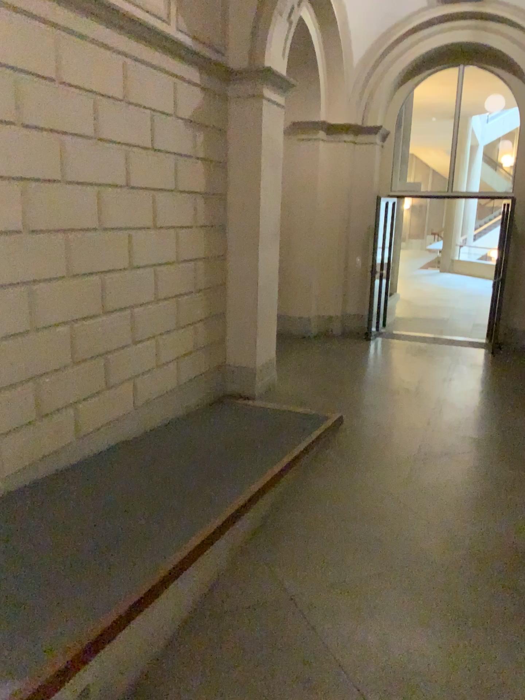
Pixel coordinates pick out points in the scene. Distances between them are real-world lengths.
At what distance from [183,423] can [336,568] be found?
2.05m

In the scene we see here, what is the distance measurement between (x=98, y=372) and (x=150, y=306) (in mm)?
771

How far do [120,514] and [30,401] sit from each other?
879mm

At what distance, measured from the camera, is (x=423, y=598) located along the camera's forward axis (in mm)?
2943

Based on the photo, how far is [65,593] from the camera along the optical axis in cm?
240

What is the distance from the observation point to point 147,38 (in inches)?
164

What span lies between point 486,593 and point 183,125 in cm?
401

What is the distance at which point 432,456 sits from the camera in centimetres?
460

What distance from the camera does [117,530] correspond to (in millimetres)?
2959

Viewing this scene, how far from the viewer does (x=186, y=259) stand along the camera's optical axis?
4984mm

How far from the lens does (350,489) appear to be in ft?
13.3

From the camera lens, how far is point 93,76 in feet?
11.9

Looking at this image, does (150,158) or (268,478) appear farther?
(150,158)

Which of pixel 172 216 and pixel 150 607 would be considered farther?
pixel 172 216

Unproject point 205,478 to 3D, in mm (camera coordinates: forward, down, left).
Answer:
(3734, 837, 375)

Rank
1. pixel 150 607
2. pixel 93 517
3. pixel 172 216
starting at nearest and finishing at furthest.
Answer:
pixel 150 607 → pixel 93 517 → pixel 172 216

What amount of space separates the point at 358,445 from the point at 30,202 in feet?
10.0

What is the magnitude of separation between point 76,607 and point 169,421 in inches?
102

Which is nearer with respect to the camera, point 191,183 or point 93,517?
point 93,517

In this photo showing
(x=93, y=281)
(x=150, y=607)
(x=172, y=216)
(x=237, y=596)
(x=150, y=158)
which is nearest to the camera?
(x=150, y=607)

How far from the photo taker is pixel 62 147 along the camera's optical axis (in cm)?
345

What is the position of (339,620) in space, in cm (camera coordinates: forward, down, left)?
(277, 130, -36)

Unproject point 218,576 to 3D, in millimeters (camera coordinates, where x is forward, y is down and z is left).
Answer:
(3035, 1193, 234)
